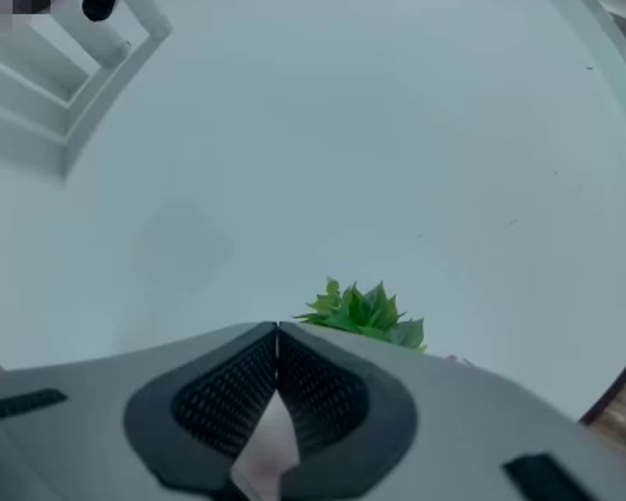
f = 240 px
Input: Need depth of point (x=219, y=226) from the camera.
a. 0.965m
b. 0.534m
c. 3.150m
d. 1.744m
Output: b
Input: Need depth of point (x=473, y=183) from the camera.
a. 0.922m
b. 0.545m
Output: b
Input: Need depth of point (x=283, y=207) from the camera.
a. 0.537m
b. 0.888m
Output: a
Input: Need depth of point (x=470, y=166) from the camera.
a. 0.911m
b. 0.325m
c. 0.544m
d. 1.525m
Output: c
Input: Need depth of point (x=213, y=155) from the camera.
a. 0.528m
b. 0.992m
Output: a
